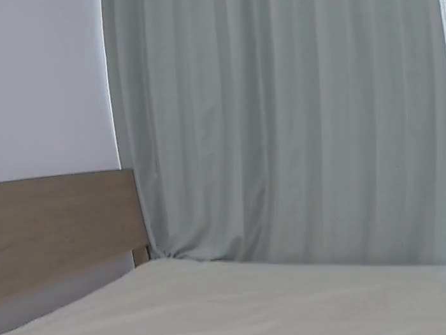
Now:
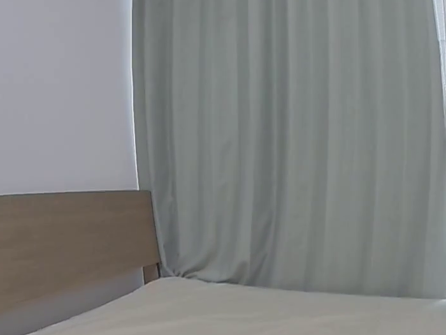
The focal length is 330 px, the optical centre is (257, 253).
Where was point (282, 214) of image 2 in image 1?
[275, 182]
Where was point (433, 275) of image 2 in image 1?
[445, 239]
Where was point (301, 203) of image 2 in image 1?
[294, 169]
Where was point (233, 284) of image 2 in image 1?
[227, 262]
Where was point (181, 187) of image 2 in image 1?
[164, 161]
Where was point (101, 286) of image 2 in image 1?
[86, 274]
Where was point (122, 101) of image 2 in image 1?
[95, 75]
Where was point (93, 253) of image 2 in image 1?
[74, 239]
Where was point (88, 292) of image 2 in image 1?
[72, 282]
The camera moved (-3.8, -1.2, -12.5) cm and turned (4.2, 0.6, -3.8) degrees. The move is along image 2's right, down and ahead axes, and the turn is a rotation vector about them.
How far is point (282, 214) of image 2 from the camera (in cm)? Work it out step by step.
In image 1: (275, 182)
Lens distortion: small
With the camera's turn undone = (275, 182) rotated by (-4.2, -0.6, 3.8) degrees = (275, 208)
Shift in x = 275 − 282 = -7 px, too small to triangulate
Depth by eye ≈ 149.2 cm
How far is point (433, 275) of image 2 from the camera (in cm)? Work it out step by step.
In image 1: (445, 239)
Lens distortion: too large to triangulate
Depth by eye ≈ 128.4 cm
